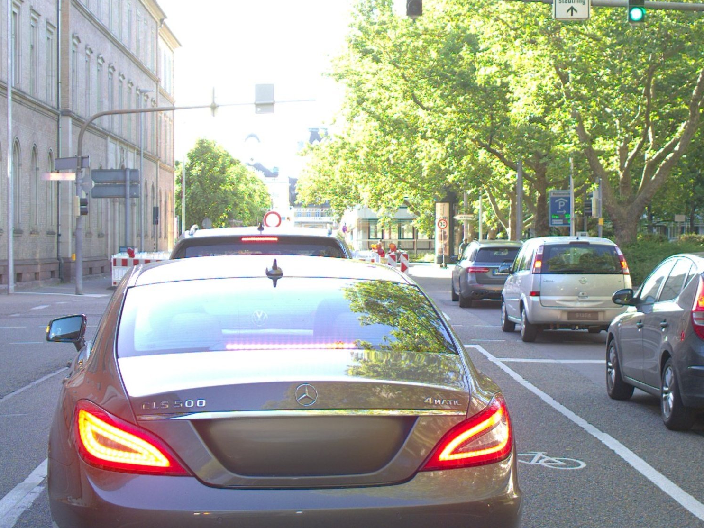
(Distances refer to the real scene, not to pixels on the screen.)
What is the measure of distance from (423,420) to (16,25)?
4291 centimetres

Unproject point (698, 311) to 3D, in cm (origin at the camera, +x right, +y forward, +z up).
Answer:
(280, 1314, -38)

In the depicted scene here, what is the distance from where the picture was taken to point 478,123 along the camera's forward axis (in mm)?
67393

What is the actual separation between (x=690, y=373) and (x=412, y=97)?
59.3m

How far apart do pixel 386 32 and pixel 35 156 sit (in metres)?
24.1

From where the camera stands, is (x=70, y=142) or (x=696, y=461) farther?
(x=70, y=142)

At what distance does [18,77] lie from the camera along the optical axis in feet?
154

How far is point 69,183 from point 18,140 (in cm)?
910

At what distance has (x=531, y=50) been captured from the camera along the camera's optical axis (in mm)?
55644

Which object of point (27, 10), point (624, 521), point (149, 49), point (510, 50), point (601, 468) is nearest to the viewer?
point (624, 521)

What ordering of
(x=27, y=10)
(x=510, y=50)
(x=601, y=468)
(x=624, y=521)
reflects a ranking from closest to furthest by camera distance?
(x=624, y=521), (x=601, y=468), (x=27, y=10), (x=510, y=50)

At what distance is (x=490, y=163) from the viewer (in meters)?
71.0

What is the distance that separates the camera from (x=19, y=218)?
4694cm

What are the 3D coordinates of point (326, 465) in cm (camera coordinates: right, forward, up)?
(-9, 576, -71)

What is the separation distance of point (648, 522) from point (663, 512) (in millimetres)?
347

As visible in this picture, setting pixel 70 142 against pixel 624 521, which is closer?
pixel 624 521

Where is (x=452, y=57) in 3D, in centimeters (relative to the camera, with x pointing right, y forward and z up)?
(438, 7056, 892)

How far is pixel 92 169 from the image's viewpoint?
5932 cm

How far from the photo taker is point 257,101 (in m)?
47.8

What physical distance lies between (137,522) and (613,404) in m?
10.3

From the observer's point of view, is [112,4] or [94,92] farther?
[112,4]

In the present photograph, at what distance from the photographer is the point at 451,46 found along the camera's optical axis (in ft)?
217

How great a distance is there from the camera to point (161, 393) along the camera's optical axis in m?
5.74
